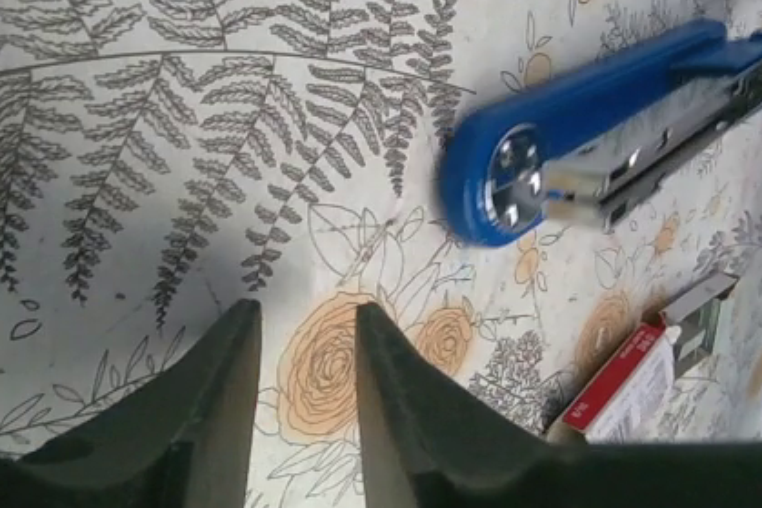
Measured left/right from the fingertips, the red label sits 4.7 inches to the right.
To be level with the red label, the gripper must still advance 2.0 inches.
